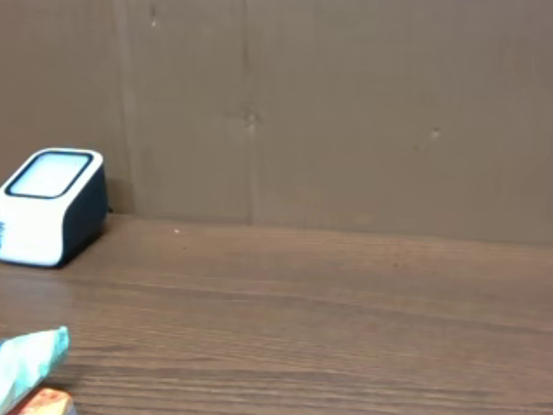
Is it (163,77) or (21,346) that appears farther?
(163,77)

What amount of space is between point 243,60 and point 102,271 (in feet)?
0.849

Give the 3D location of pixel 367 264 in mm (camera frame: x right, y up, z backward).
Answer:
(90, -57, -561)

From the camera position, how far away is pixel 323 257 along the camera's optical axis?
578 mm

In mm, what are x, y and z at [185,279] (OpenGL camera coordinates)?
(-86, -69, -535)

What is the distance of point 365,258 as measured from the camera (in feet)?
1.881

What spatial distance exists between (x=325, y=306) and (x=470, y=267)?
16.4 cm

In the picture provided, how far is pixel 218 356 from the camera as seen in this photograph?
42.2cm

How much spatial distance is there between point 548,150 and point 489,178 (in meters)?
0.060

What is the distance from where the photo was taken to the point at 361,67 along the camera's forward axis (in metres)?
0.572

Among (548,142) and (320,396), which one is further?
(548,142)

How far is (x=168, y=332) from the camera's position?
1.483 feet

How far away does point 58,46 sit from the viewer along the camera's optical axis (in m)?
0.637

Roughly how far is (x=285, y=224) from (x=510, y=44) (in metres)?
0.292

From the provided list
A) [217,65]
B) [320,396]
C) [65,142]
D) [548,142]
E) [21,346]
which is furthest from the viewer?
[65,142]

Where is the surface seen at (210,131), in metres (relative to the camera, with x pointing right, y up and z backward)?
(-0.074, 0.083, -0.632)

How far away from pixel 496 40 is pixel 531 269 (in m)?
0.219

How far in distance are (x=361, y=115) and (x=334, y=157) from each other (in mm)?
53

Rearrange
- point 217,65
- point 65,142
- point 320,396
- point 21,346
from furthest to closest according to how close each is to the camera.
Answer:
point 65,142 > point 217,65 > point 320,396 > point 21,346

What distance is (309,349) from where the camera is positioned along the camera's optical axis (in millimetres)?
429

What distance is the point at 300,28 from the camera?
57.1cm

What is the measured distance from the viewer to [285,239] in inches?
24.24

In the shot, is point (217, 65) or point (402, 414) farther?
point (217, 65)
